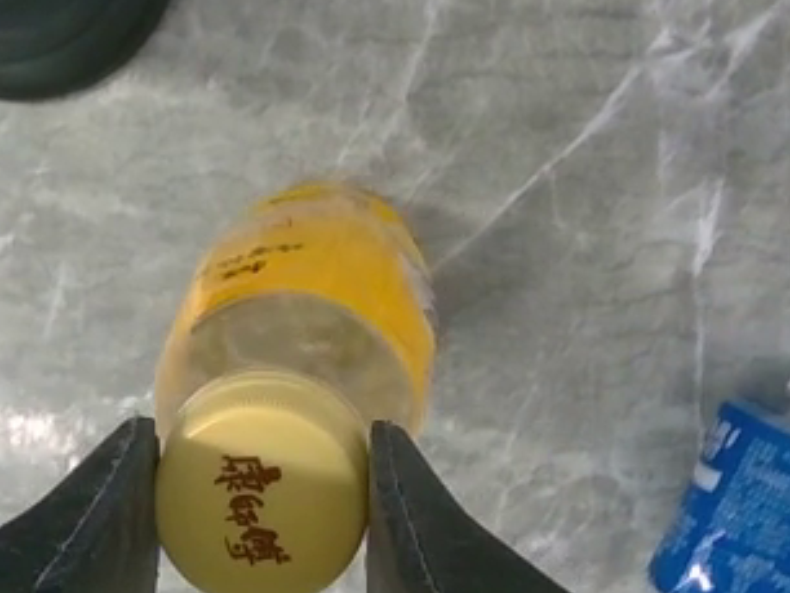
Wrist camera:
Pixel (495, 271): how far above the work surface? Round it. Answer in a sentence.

Its height is 0 cm.

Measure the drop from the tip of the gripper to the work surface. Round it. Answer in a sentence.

I'd estimate 20 cm.

